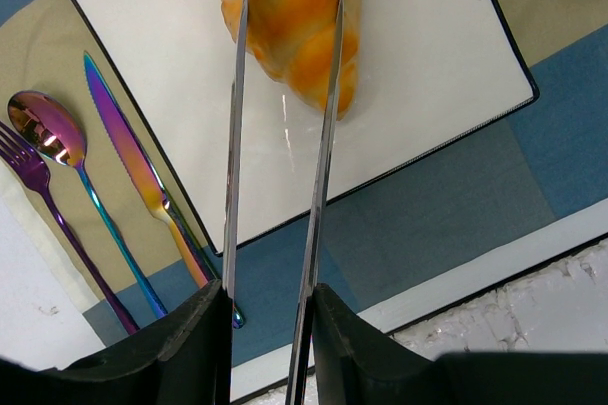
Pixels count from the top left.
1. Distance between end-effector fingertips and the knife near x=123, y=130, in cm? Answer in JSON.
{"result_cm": 18.3}
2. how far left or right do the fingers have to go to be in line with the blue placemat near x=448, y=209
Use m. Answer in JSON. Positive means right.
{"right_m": 0.113}
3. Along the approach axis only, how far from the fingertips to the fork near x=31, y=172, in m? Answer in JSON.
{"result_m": 0.136}
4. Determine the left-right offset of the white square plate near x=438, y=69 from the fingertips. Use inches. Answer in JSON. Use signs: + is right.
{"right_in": 3.7}
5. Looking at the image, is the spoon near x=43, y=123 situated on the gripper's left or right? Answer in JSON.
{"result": "left"}
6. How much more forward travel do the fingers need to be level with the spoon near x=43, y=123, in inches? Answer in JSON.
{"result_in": 5.5}
